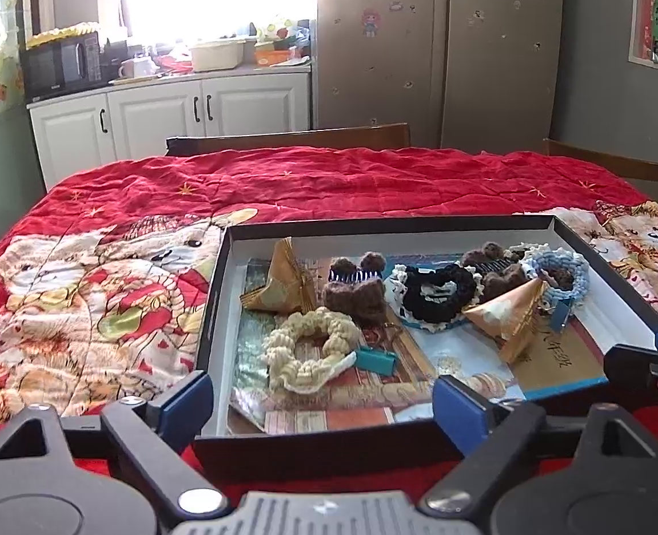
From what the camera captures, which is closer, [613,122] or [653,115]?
[653,115]

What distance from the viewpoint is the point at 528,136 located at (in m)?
1.46

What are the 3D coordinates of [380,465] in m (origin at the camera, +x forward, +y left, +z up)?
(0.199, -0.026, -0.101)

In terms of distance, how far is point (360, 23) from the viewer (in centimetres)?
123.4

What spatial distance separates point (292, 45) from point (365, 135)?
1.22 metres

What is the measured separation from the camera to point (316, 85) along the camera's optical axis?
4.481 feet

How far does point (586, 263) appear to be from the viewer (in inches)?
12.08

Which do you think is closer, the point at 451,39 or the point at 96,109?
the point at 451,39

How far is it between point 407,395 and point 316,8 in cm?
132.7

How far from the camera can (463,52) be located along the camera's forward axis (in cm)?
129.3

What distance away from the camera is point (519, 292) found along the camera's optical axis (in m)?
0.26

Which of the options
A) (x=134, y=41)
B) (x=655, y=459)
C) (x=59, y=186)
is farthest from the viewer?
(x=134, y=41)

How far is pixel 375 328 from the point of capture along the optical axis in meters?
0.30

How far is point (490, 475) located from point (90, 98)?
2039mm

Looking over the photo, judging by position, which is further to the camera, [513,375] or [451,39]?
[451,39]

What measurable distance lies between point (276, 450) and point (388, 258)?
22.3 centimetres

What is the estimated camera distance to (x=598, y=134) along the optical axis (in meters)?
1.24

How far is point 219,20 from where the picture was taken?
1846 millimetres

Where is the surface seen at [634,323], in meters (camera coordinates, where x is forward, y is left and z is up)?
(0.270, -0.240, -0.043)

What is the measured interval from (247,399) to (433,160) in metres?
0.49

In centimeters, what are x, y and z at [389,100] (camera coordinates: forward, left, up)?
(137.9, -20.8, 57.3)

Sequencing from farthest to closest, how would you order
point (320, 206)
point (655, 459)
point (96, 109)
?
1. point (96, 109)
2. point (320, 206)
3. point (655, 459)

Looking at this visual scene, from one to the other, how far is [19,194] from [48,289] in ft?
6.40
